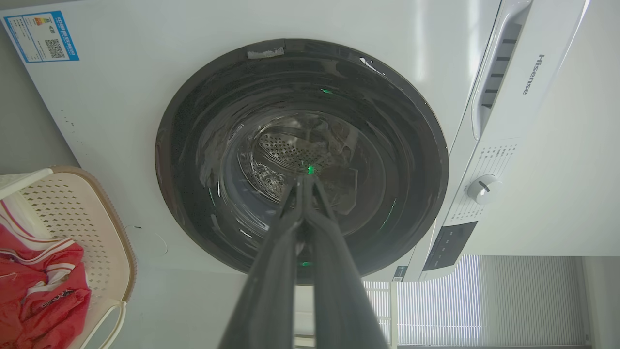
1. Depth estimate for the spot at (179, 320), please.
0.836 m
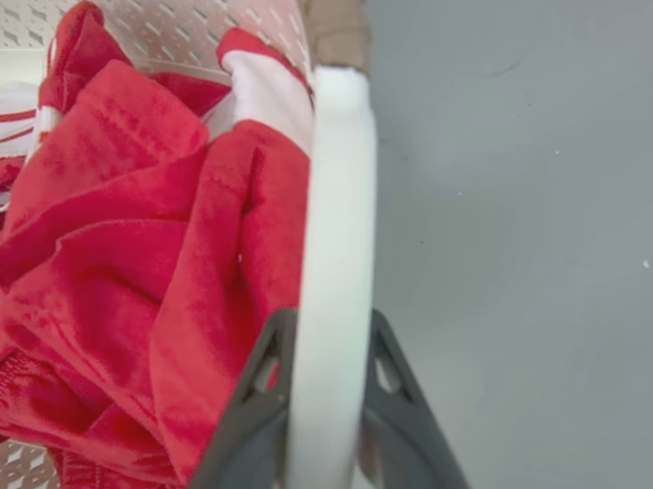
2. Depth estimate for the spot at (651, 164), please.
0.301 m
